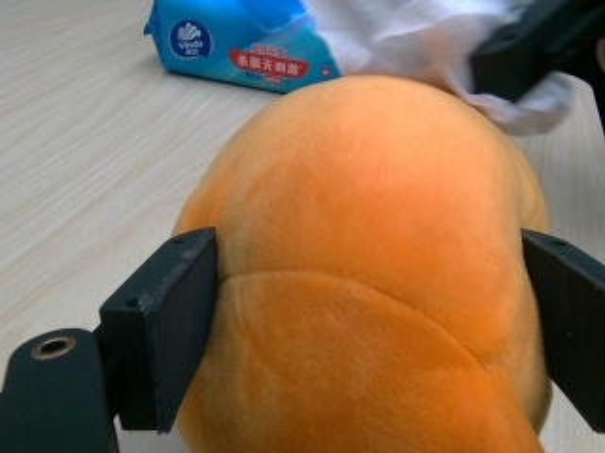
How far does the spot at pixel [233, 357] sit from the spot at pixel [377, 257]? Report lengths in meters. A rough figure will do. Roughly 0.03m
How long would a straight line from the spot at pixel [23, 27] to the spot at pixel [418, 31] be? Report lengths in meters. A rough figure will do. Roughly 0.43m
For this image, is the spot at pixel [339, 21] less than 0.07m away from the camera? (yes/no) No
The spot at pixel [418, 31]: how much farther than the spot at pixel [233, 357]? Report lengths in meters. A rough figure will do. Roughly 0.03m
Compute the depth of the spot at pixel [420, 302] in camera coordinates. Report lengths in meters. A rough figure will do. Roughly 0.07m
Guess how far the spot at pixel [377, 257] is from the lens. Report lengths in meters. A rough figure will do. Roughly 0.07m
